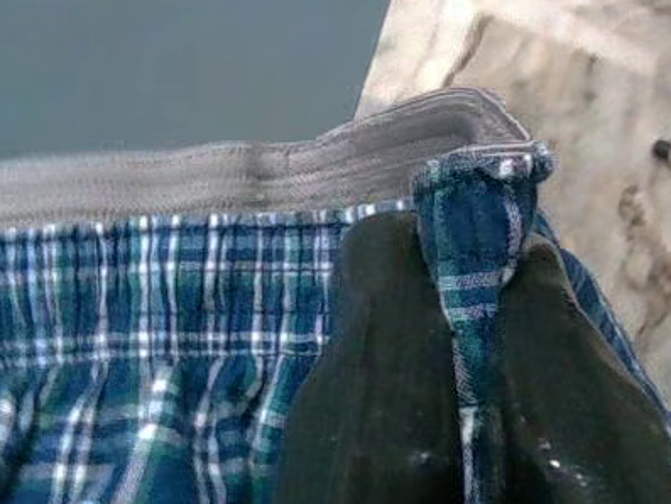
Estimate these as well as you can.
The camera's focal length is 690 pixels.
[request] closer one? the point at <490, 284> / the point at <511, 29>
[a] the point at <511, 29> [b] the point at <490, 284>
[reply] b
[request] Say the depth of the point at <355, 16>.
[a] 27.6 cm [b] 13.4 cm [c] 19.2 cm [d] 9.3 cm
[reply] a
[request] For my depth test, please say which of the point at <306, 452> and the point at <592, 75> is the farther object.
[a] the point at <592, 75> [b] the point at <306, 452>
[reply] a
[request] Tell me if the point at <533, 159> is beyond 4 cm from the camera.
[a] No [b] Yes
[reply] b
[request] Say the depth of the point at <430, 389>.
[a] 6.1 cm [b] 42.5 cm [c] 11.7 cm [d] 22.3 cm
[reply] a
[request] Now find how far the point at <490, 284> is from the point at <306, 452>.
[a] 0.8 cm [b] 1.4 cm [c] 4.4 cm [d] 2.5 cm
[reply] d
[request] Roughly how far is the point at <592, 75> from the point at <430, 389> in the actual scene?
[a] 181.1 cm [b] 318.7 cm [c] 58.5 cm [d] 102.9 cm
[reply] d
